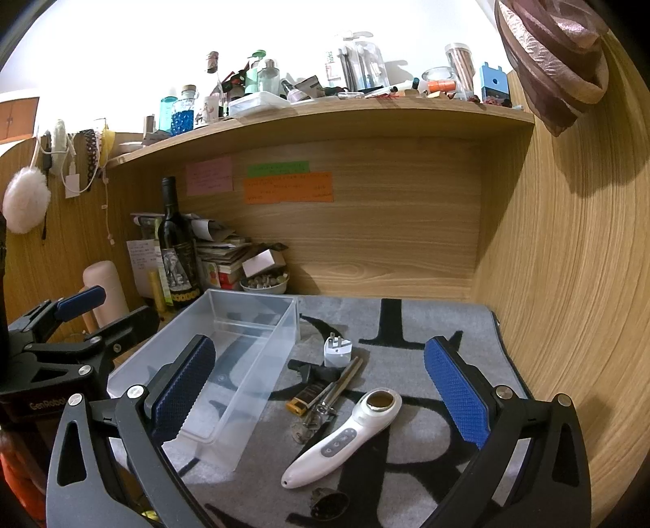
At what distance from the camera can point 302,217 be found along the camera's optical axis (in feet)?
1.772

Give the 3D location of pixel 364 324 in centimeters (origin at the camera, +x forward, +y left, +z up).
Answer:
(42.7, -8.0, -9.5)

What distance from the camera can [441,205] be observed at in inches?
18.07

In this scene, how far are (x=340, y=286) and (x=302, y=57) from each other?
0.531 m

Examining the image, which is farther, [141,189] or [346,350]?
[141,189]

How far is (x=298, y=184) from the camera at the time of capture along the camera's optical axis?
51.7 centimetres

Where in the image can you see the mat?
(447,332)

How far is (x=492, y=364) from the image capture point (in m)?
0.285

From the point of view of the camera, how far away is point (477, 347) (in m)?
0.327

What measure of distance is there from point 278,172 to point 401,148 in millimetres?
266

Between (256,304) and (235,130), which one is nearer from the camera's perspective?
(235,130)

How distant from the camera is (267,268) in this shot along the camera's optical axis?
528 millimetres

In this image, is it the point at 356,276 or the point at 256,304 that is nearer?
the point at 256,304

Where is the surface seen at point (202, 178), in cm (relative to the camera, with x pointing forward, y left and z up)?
(56.1, 29.4, 23.3)

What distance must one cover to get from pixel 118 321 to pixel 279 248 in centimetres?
45.7

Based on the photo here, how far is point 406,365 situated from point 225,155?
1.883ft

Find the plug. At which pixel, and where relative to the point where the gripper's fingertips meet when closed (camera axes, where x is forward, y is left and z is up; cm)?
(336, 351), offset (19.9, -2.3, -7.4)

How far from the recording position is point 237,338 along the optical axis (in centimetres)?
39.8

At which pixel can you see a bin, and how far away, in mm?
(260, 366), 248 mm

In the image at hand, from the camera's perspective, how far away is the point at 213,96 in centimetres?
31.5
